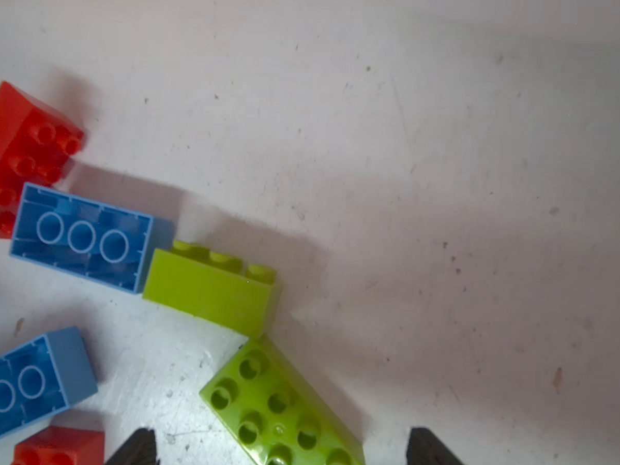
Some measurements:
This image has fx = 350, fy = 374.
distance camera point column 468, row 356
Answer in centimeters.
About 14.8 cm.

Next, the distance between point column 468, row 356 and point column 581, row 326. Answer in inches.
About 1.7 in.

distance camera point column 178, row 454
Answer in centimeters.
About 15.2 cm.

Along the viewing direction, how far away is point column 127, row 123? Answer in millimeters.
About 167 mm.

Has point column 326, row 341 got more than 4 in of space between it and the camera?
Yes.

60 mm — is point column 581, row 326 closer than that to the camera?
No.

